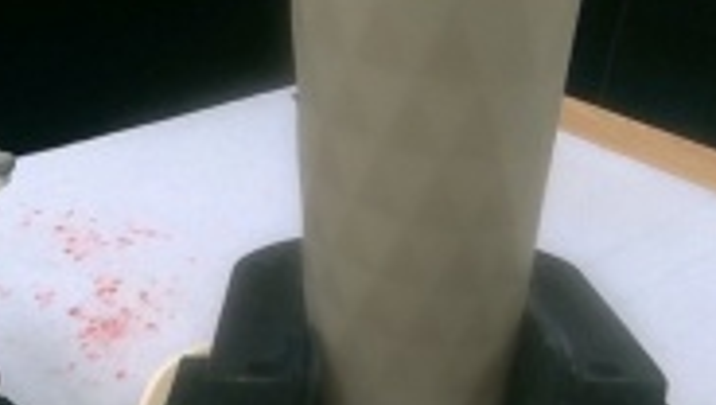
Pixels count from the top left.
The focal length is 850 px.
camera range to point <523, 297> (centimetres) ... 9
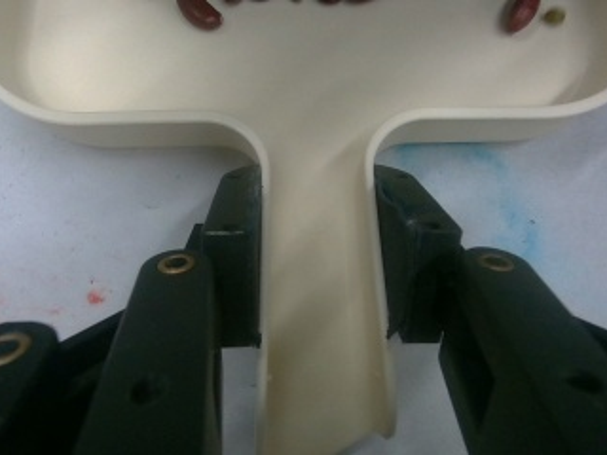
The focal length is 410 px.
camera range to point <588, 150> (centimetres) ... 12
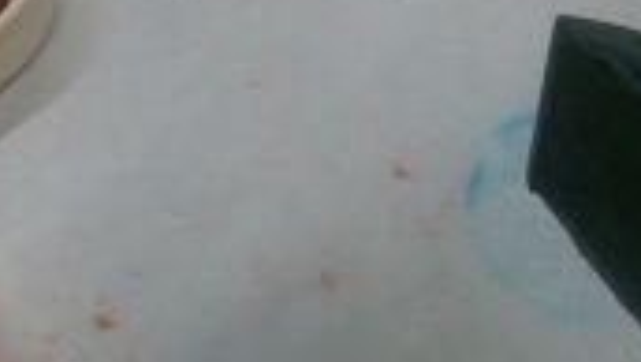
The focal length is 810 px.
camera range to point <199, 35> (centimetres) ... 20
